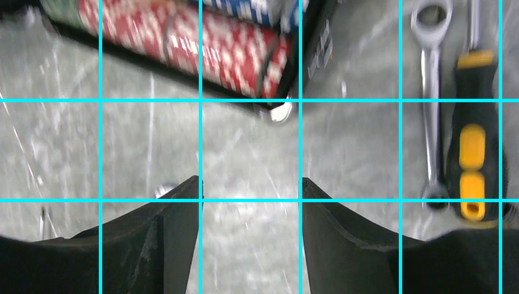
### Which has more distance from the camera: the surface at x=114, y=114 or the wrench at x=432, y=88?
surface at x=114, y=114

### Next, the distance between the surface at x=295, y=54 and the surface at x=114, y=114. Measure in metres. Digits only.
0.183

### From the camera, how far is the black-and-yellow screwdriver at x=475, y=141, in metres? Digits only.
0.160

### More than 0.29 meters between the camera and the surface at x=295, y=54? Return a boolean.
False

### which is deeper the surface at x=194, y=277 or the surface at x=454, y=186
surface at x=194, y=277

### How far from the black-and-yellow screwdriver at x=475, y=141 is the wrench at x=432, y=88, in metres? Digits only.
0.041

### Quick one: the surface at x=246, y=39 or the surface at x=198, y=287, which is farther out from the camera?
surface at x=198, y=287

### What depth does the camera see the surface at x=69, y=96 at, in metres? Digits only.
0.270

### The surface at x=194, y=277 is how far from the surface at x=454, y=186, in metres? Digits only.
0.236

